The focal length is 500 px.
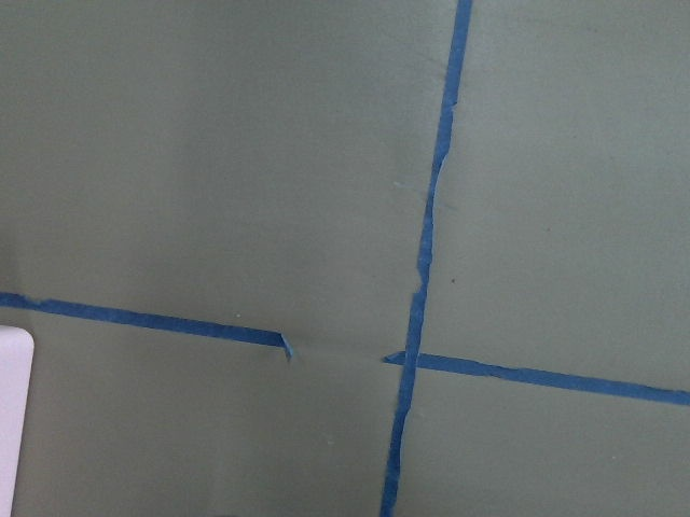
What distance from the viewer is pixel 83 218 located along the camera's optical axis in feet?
1.146

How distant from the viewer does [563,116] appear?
34.6 centimetres

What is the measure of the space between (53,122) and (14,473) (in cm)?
24.5

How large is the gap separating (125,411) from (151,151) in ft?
0.599

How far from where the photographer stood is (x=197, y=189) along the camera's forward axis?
34.9 centimetres

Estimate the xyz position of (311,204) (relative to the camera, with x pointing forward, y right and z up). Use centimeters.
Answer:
(34.7, -2.5, 3.7)

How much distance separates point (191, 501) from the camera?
0.342 metres

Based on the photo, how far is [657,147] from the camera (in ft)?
1.128

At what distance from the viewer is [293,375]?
1.127 feet

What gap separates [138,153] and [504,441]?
32.2 cm

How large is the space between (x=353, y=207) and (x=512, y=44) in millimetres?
159

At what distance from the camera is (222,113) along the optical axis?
0.350 metres

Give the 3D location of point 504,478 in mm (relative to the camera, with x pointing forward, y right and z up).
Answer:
(338, 107, -151)

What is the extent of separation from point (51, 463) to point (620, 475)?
391 mm

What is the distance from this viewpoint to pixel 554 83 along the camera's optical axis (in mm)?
346

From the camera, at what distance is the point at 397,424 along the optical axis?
34.1cm

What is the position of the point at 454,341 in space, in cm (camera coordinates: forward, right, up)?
(34.2, 7.4, -5.8)
